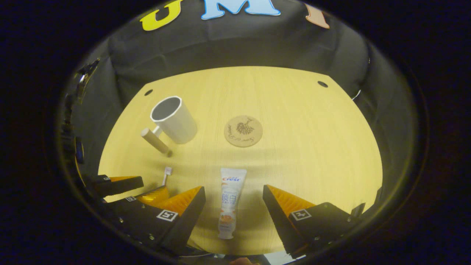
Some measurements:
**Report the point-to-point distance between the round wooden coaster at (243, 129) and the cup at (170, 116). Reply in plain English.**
The distance of the round wooden coaster at (243, 129) from the cup at (170, 116) is about 0.169 m.

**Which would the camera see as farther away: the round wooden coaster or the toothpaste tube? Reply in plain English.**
From the camera's viewpoint, the farther of the round wooden coaster and the toothpaste tube is the round wooden coaster.

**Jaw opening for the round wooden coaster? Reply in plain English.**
The true width of the round wooden coaster is 0.093 m.

